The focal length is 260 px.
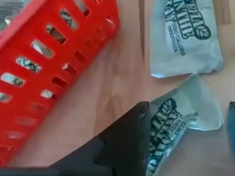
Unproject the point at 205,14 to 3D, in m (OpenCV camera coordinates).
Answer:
(0.042, -0.035, 0.118)

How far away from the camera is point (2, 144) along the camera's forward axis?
0.389 ft

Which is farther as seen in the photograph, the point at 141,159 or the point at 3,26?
the point at 3,26

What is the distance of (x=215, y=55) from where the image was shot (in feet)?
0.362

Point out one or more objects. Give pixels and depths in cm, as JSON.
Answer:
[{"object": "red basket", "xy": [1, 41], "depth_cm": 8.0}]

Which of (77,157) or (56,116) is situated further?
(56,116)

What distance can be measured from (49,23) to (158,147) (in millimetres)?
61

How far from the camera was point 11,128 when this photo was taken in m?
0.115

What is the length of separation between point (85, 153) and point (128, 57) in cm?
7.1

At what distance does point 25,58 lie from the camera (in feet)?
0.313

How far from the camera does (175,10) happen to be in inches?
4.80

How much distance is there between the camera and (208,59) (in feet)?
0.364

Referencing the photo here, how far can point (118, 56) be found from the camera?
13.2 centimetres

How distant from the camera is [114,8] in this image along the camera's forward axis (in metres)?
0.118

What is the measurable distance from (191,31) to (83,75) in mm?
57

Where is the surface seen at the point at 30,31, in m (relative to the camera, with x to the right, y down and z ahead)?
(-0.026, -0.018, 0.085)

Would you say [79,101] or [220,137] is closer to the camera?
[220,137]

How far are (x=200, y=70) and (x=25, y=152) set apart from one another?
0.290ft
